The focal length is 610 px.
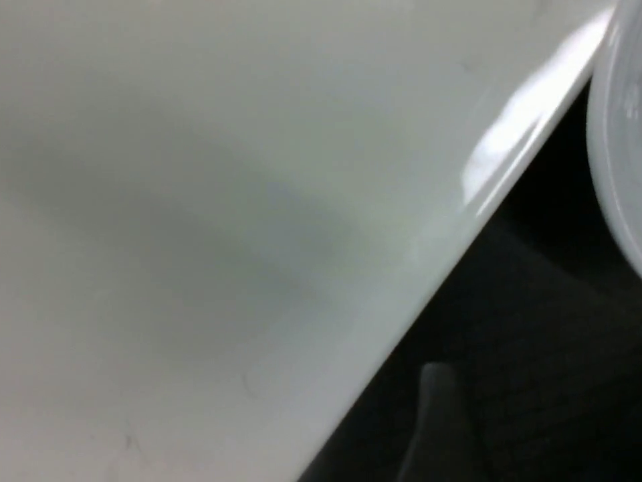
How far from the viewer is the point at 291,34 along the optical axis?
0.141 metres

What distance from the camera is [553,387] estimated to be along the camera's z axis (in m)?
0.193

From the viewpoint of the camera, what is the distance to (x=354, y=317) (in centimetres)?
17.1

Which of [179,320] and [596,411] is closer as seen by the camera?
[179,320]

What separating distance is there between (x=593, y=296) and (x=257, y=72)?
12.1 cm

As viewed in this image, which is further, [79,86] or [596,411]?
[596,411]

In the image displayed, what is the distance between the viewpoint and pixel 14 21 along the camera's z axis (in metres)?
0.130

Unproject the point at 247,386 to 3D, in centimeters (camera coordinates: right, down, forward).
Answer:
(-2.1, 4.1, 17.2)

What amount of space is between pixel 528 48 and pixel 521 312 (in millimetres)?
76

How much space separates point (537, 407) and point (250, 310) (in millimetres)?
101

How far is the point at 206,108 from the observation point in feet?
0.470

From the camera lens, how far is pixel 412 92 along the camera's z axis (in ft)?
0.496

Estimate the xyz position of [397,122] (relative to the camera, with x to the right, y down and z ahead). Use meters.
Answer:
(0.019, -0.030, 0.153)

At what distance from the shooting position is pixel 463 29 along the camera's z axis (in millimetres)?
148

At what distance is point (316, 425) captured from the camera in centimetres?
18.0

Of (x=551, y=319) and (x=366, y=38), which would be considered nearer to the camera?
(x=366, y=38)

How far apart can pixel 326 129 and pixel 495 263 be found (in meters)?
0.064

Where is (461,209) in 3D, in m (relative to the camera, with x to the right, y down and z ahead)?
(0.039, -0.009, 0.165)

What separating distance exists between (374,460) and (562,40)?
133mm

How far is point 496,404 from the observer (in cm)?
19.1

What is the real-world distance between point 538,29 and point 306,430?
0.419 ft
